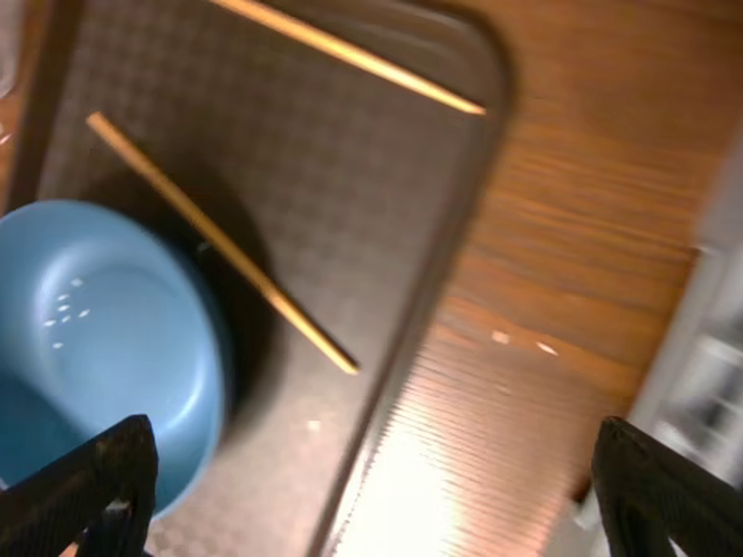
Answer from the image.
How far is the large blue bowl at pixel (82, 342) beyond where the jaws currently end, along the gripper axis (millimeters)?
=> 227 millimeters
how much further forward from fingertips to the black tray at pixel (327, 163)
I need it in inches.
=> 9.0 inches
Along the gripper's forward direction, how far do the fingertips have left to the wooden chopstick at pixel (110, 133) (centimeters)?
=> 27.1 centimeters
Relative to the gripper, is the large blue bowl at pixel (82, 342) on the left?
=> yes
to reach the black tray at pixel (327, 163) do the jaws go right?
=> no
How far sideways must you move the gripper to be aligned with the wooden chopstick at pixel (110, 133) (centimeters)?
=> 18.4 centimeters to the left
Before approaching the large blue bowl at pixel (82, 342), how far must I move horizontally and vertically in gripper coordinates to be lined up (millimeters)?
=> 213 millimeters to the left and 118 millimeters down
